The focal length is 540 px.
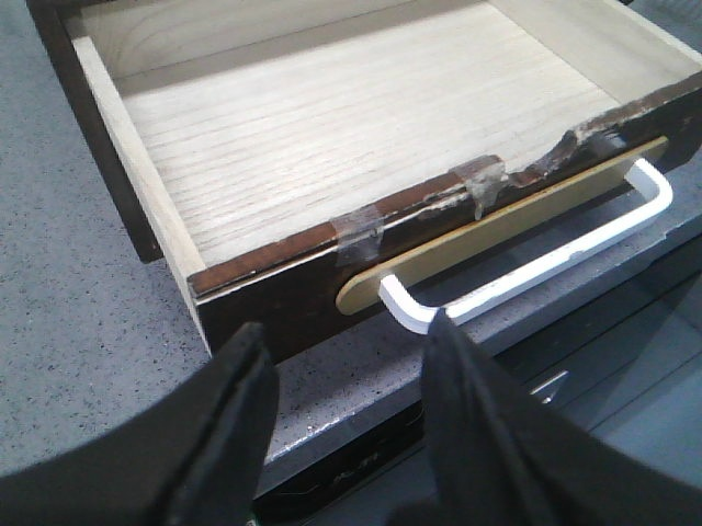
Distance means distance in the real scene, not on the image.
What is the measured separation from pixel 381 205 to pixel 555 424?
0.139 m

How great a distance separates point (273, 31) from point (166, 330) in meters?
0.223

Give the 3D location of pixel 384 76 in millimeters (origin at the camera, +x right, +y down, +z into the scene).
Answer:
(22, -112, 370)

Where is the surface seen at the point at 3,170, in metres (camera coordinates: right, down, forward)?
(-0.312, -0.061, 0.486)

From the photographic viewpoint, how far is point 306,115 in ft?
1.117

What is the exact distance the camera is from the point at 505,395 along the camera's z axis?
86 millimetres

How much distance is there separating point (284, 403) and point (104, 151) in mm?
193

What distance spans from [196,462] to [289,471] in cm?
28.4

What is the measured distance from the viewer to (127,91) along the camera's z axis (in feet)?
1.133

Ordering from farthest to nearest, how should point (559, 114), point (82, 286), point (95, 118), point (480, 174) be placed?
1. point (82, 286)
2. point (559, 114)
3. point (95, 118)
4. point (480, 174)

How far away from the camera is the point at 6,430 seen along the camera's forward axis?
32.6cm

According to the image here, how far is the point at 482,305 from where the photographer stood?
228mm

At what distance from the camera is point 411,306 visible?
0.225 meters

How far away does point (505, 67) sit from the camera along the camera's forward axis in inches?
15.16

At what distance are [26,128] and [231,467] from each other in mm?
550

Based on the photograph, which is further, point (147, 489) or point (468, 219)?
point (468, 219)

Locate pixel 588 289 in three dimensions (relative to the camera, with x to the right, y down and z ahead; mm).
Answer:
(177, 38, 406)

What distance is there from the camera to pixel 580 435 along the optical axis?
0.246ft

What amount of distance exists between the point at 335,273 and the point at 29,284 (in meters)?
0.297

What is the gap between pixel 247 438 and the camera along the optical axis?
3.75 inches

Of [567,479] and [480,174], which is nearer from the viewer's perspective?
[567,479]

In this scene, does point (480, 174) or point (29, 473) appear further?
point (480, 174)

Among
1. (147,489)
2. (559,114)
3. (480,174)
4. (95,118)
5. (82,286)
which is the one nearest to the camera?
(147,489)
